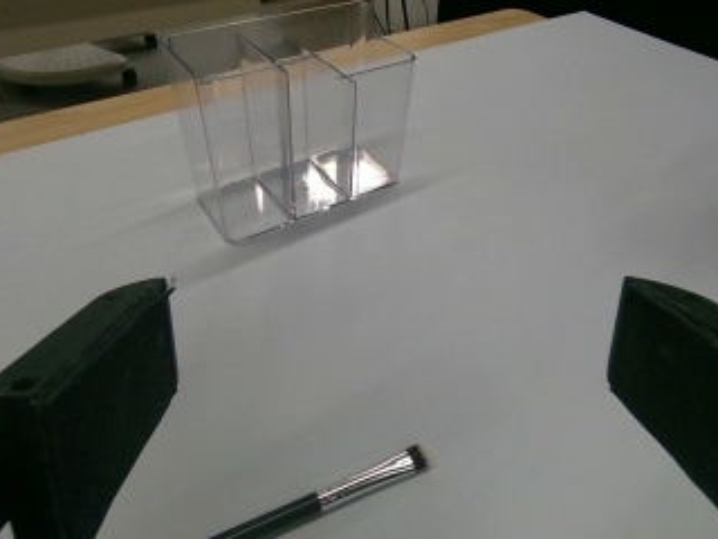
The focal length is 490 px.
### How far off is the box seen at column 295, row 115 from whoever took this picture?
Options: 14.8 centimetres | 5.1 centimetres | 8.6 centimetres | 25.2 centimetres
25.2 centimetres

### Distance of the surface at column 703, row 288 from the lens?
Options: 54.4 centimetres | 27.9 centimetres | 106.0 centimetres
27.9 centimetres

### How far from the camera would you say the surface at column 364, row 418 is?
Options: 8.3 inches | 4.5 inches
8.3 inches

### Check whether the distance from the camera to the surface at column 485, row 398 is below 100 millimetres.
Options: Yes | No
No

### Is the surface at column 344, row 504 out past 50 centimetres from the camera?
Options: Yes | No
No

